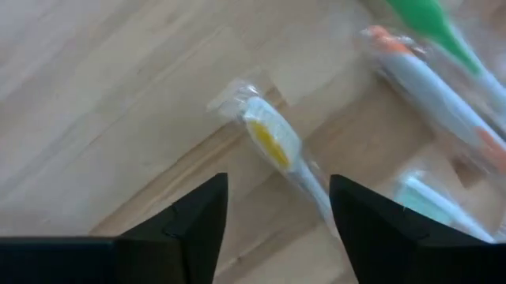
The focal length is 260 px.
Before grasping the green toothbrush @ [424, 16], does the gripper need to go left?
No
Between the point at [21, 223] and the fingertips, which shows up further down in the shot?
The point at [21, 223]
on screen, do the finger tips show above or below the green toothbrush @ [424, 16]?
Below
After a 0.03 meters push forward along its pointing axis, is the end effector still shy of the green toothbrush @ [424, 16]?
No
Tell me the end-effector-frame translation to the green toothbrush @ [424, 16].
0.058 meters to the right, 0.069 meters up, 0.017 meters forward
